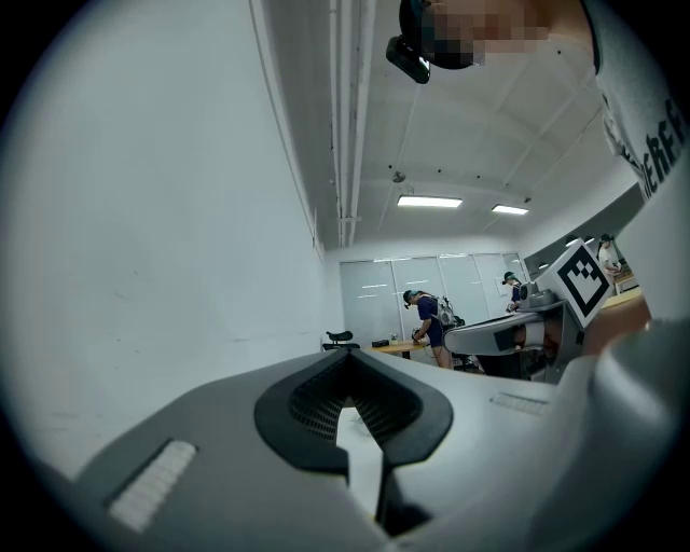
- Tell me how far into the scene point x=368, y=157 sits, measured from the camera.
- Maybe 237.0 centimeters.
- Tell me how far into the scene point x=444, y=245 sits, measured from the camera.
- Maybe 337.5 centimeters.
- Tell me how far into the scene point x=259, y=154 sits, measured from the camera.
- Maybe 55.4 centimeters.
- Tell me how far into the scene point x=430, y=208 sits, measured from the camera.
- Maybe 338.1 centimeters.
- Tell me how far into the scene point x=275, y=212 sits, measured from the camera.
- Maybe 77.1 centimeters.
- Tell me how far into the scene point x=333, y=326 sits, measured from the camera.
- Maybe 279.9 centimeters.
